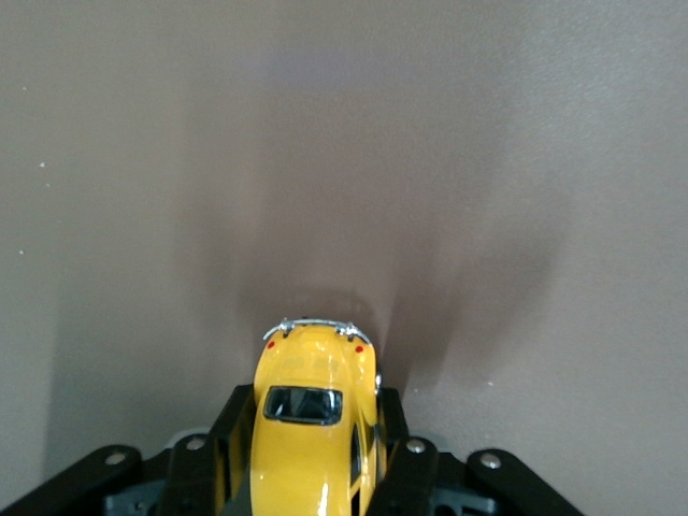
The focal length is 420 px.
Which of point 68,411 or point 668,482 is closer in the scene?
point 668,482

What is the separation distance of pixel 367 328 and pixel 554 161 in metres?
0.087

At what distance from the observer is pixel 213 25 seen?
6.12 inches

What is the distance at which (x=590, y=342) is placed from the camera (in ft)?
0.461

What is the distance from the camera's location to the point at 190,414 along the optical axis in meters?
0.180

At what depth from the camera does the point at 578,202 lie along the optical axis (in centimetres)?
13.6

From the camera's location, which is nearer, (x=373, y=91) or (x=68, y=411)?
(x=373, y=91)

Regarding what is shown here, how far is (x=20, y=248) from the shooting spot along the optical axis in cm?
18.9

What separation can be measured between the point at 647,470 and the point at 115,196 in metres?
0.227

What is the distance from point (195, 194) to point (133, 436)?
116 mm

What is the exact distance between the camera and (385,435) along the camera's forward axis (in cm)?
12.4

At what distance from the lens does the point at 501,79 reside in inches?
5.37

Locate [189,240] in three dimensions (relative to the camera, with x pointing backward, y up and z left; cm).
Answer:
(-16.9, 0.8, 6.4)

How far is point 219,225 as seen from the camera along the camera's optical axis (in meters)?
0.165

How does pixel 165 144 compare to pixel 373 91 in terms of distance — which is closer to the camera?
pixel 373 91

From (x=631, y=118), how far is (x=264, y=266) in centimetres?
13.5

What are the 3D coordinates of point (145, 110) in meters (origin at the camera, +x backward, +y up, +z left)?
(-0.166, 0.060, 0.081)

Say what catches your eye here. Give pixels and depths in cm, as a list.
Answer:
- yellow car (313,428): 13.2 cm
